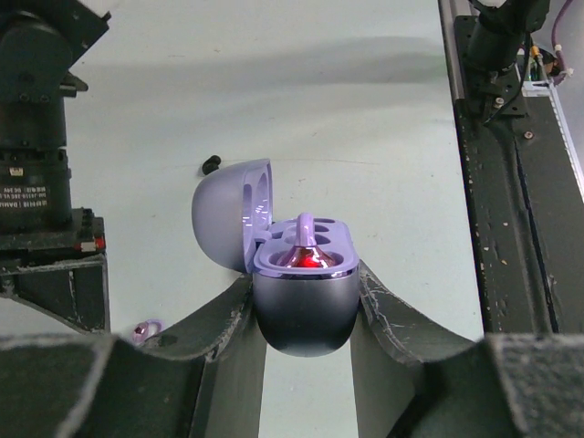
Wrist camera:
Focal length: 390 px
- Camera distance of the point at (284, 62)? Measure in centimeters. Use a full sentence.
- From where the picture was taken, the point at (284, 62) is about 55.9 cm away.
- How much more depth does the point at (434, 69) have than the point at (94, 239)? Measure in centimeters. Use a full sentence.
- Behind the point at (94, 239), at a greater camera distance, sits the point at (434, 69), by 22.6 cm.
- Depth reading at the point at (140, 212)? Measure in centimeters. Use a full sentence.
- Seen from the camera, the point at (140, 212) lies at a depth of 44.8 cm.
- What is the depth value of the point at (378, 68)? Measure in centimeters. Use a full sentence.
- From the lens, the point at (378, 68) is about 53.9 cm away.
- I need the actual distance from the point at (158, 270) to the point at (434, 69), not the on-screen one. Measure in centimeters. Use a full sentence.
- The point at (158, 270) and the point at (434, 69) sit about 44.0 cm from each other.
